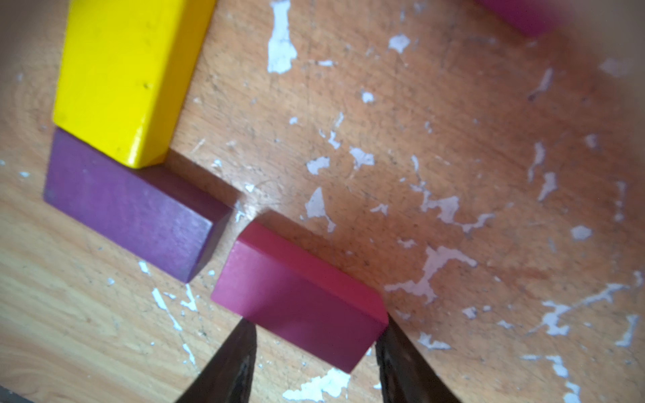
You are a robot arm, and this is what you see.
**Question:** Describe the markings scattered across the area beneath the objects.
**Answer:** Pale, irregular patches

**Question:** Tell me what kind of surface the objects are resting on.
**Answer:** They are on a brown, wood-look surface that appears worn.

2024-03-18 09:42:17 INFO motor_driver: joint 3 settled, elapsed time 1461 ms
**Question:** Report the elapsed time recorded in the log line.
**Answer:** 1461 ms

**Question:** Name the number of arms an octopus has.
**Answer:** Eight arms

**Question:** Estimate the depth separation of the spot at pixel (61, 367) relative to the spot at pixel (240, 365).
**Answer:** 50 mm

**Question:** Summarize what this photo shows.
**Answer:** Several colored blocks lie on a worn brown surface, including a yellow one, a purple one and a magenta one. The magenta one is between two dark gripper fingers at the bottom of the view. Part of another pinkish object shows at the top right edge.

